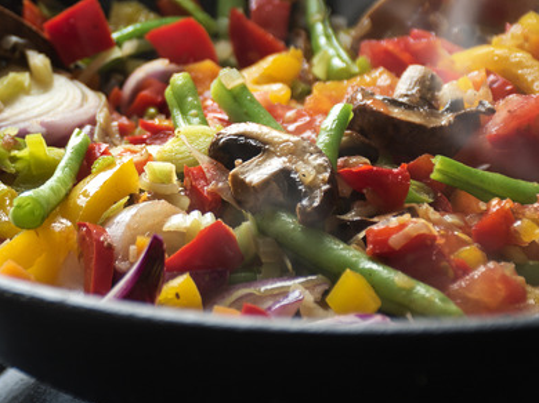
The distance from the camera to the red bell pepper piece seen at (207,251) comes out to 31.8 centimeters.
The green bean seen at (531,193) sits 34.2 centimeters from the camera.
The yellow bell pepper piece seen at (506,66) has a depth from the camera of 39.0 centimeters.
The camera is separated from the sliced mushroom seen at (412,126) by 35.5 centimeters.
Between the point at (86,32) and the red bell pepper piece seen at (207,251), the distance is 12.4 centimeters.
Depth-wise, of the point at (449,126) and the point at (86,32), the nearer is the point at (449,126).
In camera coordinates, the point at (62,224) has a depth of 33.4 centimeters.
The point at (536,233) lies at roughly 32.6 centimeters from the camera.
